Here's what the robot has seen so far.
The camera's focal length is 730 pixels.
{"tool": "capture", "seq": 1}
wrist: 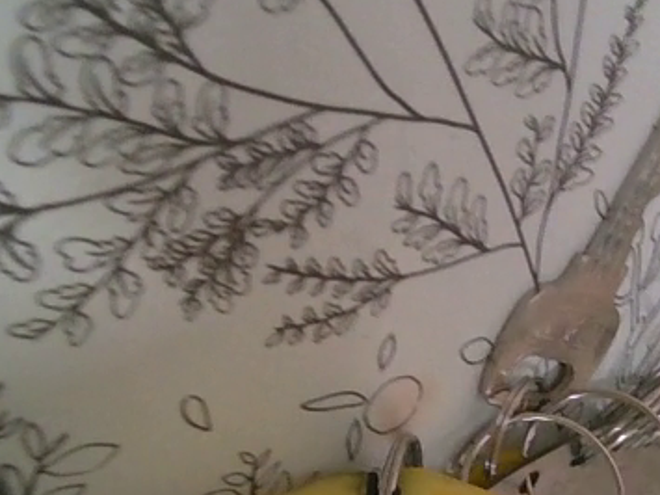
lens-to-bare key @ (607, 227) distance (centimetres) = 10
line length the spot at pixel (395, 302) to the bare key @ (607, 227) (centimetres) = 4
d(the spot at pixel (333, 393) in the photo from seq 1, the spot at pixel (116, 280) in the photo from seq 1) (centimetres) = 3
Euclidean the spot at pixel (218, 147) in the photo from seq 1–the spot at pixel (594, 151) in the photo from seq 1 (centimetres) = 5
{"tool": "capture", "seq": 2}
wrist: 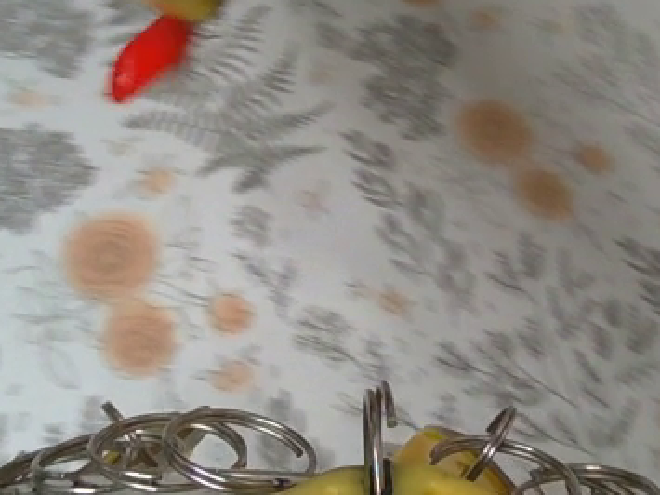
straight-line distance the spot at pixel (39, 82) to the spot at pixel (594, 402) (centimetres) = 30
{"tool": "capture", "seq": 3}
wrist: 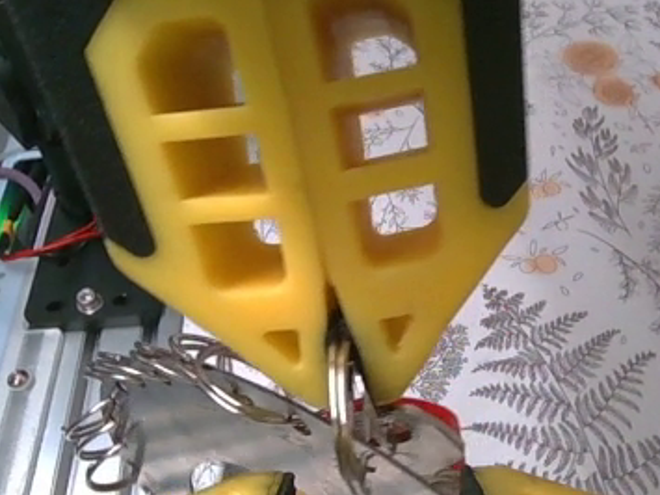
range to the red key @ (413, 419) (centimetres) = 11
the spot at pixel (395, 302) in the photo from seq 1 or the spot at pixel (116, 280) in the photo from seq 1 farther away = spot at pixel (395, 302) in the photo from seq 1
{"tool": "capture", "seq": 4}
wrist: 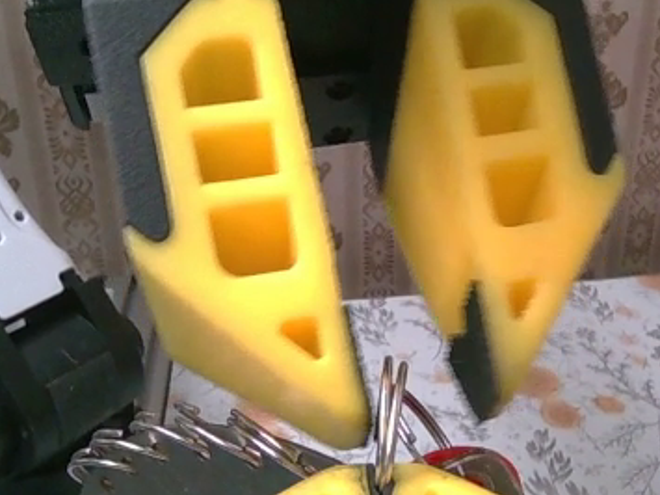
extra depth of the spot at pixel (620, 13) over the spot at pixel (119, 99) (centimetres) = 56
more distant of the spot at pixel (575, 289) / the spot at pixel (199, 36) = spot at pixel (575, 289)
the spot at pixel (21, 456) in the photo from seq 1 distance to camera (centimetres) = 7
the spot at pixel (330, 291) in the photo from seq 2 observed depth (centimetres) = 32
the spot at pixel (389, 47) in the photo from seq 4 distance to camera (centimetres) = 13
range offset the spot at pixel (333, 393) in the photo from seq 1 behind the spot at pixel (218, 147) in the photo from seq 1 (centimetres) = 2
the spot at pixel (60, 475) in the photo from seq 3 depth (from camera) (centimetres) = 34
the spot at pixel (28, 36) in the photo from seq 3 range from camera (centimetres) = 8
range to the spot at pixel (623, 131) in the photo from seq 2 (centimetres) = 38
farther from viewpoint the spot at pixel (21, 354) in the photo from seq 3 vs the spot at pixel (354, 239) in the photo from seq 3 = spot at pixel (21, 354) in the photo from seq 3
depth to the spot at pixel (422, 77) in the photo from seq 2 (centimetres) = 38
